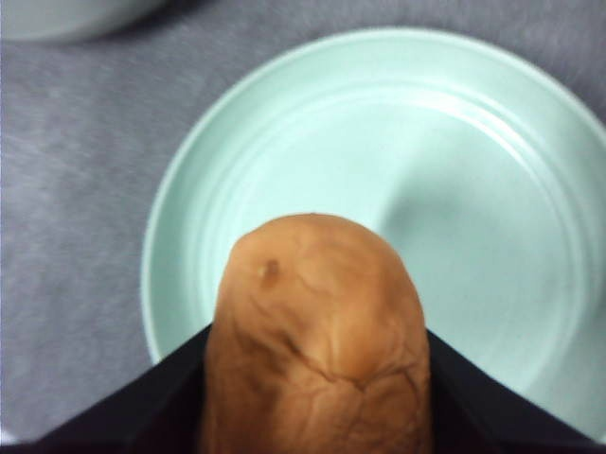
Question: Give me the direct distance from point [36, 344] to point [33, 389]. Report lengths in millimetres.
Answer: Looks like 24 millimetres.

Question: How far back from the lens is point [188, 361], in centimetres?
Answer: Around 9.5 centimetres.

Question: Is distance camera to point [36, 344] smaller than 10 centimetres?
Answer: no

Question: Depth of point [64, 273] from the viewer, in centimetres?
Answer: Point [64, 273] sits about 23.4 centimetres away.

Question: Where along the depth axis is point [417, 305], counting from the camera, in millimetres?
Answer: Close to 94 millimetres.

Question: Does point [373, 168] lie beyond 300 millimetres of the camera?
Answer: no

